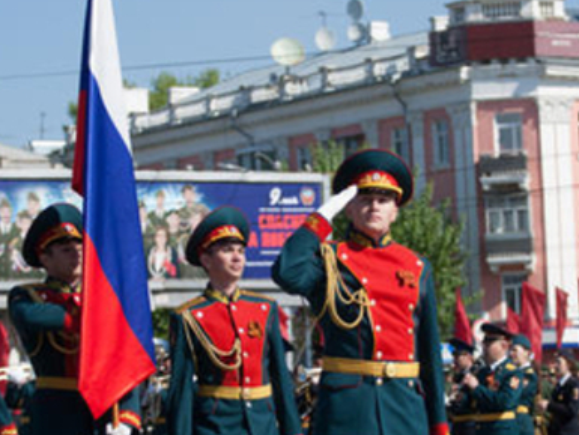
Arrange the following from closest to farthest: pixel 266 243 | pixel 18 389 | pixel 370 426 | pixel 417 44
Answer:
1. pixel 370 426
2. pixel 18 389
3. pixel 266 243
4. pixel 417 44

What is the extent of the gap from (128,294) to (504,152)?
182ft

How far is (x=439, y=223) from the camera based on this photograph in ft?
205

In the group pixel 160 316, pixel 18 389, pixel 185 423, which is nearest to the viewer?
pixel 185 423

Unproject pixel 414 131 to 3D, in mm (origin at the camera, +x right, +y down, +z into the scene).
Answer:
(4096, -2811, 67461)

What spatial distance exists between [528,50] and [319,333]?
185 feet

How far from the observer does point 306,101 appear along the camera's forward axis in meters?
70.6

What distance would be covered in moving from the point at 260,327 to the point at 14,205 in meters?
30.5

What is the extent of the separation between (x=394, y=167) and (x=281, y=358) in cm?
193

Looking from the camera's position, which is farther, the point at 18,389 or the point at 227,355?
the point at 18,389

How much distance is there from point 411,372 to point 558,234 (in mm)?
57229

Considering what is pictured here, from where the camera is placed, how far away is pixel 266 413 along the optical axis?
1043 cm

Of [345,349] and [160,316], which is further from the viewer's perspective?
[160,316]

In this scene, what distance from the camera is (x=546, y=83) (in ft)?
212

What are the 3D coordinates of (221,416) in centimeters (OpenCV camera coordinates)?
(-34, 100, 1032)

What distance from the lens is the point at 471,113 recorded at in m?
65.1

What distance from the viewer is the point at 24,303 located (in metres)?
10.3

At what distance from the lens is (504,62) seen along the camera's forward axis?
6459 centimetres

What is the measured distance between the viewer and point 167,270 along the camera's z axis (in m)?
42.5

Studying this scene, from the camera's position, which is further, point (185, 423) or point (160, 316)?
point (160, 316)

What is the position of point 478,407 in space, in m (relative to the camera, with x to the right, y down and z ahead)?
(1.68, 1.68, 18.22)

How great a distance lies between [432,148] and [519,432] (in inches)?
1922

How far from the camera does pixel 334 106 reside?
6963 centimetres
